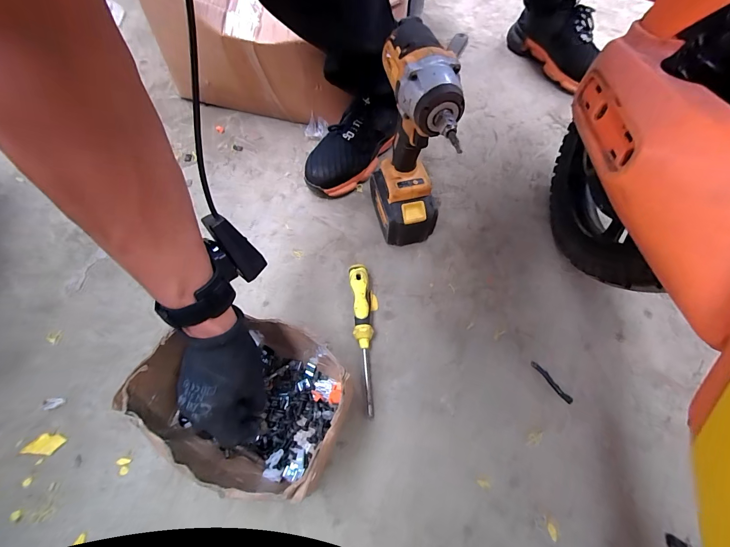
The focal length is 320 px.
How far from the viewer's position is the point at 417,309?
458 millimetres

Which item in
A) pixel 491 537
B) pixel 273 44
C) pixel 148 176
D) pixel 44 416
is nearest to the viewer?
pixel 148 176

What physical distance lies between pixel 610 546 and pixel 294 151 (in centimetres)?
71.4

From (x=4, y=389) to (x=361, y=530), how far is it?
0.475 metres

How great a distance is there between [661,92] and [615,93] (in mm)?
46

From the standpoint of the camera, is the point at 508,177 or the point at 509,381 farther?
the point at 508,177

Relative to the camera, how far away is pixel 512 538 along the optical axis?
0.334m

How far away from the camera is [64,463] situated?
0.369 metres

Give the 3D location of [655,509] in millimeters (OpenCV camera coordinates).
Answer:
(317, 258, 347)

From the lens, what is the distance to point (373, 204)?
54.8cm

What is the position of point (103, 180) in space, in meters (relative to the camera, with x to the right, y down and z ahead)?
(-0.161, -0.057, 0.196)

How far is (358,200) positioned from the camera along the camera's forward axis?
1.834ft

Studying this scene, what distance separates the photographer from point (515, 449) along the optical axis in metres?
0.373

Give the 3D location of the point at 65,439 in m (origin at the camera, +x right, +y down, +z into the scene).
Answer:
(-0.359, 0.199, 0.381)

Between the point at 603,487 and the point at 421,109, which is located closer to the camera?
the point at 421,109

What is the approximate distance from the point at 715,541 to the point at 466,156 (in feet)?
1.870

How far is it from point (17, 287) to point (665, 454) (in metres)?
0.896

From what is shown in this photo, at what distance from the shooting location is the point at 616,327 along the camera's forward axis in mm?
447

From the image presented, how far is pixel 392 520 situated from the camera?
340 mm

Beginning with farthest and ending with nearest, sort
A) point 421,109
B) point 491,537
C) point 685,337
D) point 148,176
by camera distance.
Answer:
point 685,337
point 491,537
point 421,109
point 148,176

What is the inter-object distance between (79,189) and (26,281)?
0.457 m

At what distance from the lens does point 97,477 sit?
362 mm
